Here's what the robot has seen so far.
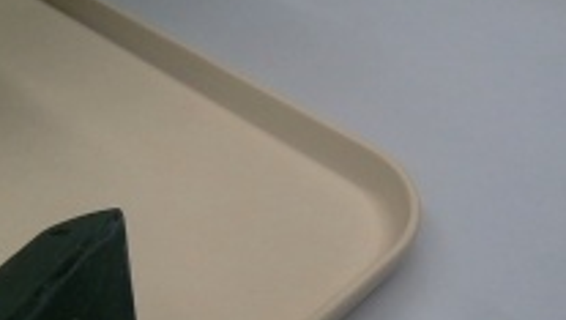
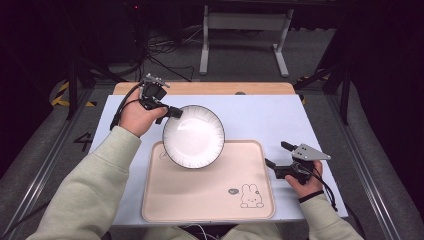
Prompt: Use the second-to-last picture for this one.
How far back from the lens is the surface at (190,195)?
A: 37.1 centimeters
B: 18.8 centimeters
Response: B

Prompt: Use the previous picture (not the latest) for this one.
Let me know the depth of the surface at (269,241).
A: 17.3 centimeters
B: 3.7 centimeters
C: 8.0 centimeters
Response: A

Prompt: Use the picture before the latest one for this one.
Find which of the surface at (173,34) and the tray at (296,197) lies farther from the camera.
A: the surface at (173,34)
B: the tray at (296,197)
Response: A

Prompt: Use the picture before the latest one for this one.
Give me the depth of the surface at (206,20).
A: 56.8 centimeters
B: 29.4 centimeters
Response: B

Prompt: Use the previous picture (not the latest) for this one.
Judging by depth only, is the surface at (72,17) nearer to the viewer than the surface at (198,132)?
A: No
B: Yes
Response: A

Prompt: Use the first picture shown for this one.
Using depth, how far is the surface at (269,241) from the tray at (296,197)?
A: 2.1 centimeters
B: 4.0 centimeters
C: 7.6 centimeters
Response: A

